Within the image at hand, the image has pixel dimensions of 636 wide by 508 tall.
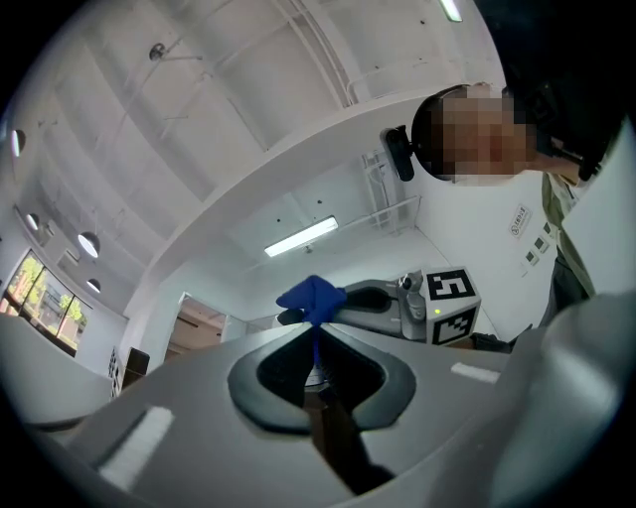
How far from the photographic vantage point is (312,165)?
75.4 centimetres

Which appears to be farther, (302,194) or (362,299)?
(302,194)

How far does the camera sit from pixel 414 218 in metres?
2.413

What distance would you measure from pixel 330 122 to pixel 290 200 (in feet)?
5.829

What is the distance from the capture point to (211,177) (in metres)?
1.936

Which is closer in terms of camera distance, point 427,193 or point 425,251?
point 427,193

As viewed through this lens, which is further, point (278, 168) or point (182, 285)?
point (182, 285)

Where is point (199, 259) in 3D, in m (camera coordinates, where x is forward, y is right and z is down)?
(2.391, -2.250, 0.123)

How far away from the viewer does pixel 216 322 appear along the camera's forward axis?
17.821ft

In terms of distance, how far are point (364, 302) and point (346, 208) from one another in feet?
8.599

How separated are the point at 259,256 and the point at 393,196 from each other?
3.052 meters

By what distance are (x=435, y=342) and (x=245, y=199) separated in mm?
1024

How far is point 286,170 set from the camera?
75.6 centimetres

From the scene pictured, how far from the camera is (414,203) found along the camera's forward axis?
214.5 cm

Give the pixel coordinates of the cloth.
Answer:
(313,297)

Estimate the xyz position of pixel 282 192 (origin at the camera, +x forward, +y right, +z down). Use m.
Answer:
(0.854, -0.217, -0.362)

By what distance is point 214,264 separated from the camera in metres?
2.657

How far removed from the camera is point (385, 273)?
228.3cm
